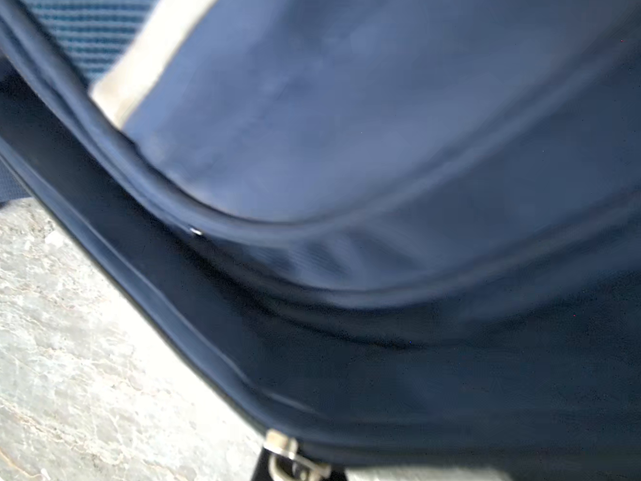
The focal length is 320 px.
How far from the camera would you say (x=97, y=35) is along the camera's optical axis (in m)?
0.068

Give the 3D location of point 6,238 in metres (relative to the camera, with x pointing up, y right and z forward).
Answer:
(0.001, -0.200, 0.194)

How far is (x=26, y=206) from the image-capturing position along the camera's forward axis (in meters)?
0.187

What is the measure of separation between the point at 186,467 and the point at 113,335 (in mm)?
86

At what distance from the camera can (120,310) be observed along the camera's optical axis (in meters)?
0.182

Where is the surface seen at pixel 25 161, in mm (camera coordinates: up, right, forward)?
(24, -97, 101)

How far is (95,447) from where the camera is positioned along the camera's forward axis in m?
0.201

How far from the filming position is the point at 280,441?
0.077 m

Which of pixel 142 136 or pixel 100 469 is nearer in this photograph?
pixel 142 136

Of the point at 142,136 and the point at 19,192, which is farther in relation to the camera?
the point at 19,192

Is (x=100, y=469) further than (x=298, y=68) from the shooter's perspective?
Yes

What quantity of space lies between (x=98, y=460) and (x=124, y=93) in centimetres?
23.9

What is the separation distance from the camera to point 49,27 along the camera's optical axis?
7.3cm

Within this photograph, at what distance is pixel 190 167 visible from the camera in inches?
2.73

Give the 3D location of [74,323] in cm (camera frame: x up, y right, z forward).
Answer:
(-4.9, -15.3, 19.1)

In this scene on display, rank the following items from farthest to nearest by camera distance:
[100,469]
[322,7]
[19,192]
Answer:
[100,469] → [19,192] → [322,7]

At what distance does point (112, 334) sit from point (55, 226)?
2.73 inches

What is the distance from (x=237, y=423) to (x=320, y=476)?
0.124 m

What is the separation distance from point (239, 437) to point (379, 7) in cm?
19.2

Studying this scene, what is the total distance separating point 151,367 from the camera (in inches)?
7.17

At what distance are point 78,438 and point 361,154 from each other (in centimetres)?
26.2

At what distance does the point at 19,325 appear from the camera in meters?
0.202

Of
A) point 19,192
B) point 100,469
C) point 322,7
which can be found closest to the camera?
point 322,7
